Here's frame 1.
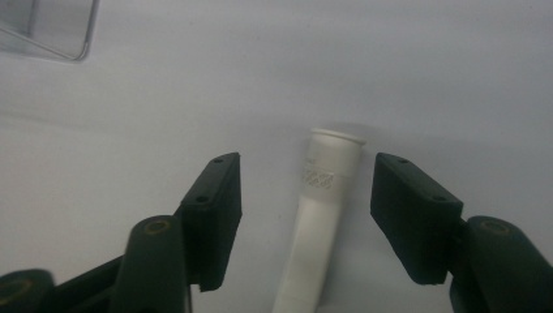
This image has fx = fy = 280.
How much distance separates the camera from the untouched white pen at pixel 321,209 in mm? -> 125 mm
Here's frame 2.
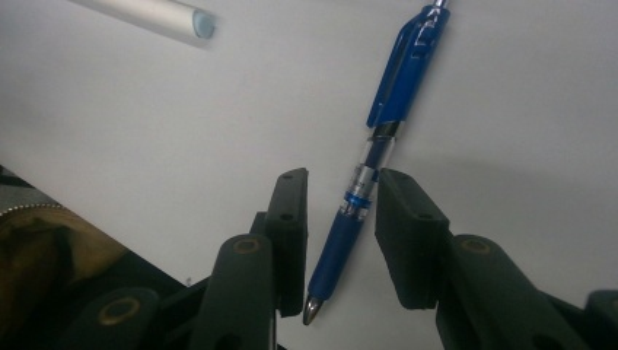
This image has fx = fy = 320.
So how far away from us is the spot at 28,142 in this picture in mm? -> 209 mm
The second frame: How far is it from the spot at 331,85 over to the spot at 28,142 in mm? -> 209 mm
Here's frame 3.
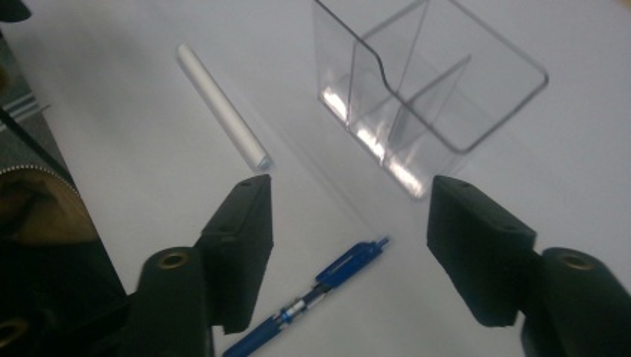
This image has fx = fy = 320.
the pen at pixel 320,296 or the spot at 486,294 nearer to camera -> the spot at 486,294
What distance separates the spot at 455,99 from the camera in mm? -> 223 mm
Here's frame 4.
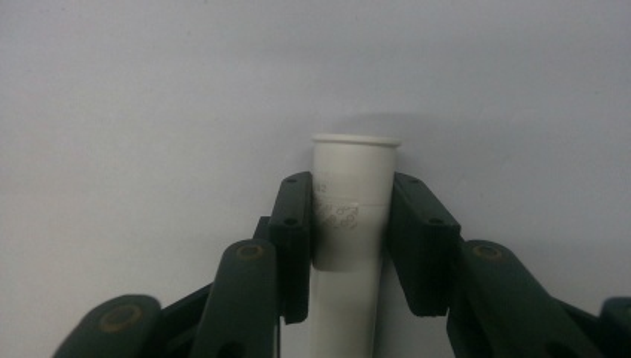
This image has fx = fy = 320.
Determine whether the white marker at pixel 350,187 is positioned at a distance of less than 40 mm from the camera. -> no
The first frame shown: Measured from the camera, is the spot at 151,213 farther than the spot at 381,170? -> yes
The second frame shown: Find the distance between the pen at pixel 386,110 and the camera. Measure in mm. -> 125 mm
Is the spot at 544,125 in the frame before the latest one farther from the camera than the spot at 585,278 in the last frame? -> yes
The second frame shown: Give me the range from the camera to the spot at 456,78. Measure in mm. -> 123 mm
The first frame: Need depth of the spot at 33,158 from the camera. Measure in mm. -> 175 mm
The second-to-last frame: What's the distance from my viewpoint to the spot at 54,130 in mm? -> 275 mm
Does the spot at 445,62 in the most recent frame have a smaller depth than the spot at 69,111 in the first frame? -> yes
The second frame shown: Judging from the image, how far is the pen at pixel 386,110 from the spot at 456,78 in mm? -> 30 mm
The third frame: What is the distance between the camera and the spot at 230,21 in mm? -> 316 mm
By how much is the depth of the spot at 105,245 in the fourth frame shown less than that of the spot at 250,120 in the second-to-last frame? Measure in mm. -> 155 mm
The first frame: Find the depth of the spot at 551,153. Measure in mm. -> 129 mm
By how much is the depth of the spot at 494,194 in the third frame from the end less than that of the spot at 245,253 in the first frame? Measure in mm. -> 30 mm
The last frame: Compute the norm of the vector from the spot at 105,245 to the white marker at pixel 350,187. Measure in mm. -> 99 mm
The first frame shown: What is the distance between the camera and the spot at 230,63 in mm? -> 156 mm
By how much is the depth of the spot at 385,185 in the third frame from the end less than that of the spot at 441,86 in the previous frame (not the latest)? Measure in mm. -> 117 mm
